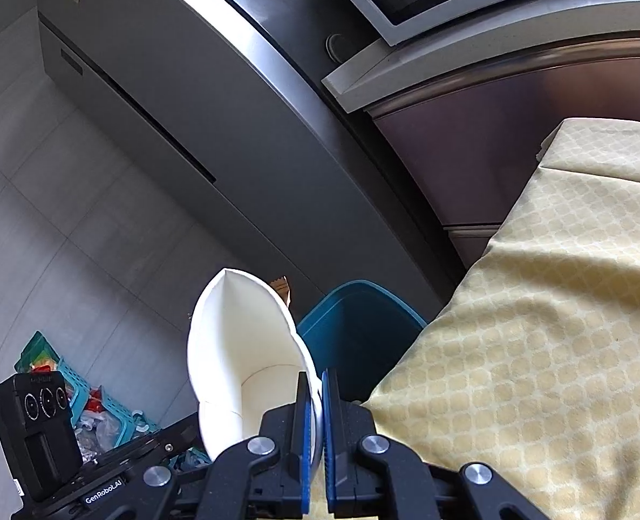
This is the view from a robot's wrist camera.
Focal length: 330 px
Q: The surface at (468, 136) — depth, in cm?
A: It's 49.6 cm away.
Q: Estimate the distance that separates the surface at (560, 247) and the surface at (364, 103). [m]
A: My estimate is 0.492 m.
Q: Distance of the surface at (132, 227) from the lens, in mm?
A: Somewhere near 1210 mm.
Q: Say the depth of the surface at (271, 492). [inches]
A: The depth is 2.3 in.
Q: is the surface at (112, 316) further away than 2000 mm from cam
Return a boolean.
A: false
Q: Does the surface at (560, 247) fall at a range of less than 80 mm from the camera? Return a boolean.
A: false
